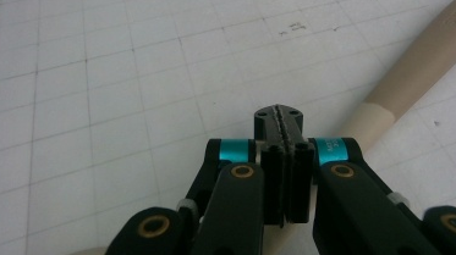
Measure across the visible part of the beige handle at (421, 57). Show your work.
Real span: about 2.0 cm
Edge pixels: (409, 46), (440, 76)
Span in the image = sqrt((440 - 409)^2 + (76 - 46)^2) = 43 px
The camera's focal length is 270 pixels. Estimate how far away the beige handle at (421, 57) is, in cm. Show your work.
Distance = focal length * real span / span in the image = 270 * 2.0 / 43 = 12.6 cm
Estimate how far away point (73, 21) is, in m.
0.15
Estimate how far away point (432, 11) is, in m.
0.15
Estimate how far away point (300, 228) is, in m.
0.09
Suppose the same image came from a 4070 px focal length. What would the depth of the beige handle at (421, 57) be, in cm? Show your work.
Distance = focal length * real span / span in the image = 4070 * 2.0 / 43 = 189.3 cm
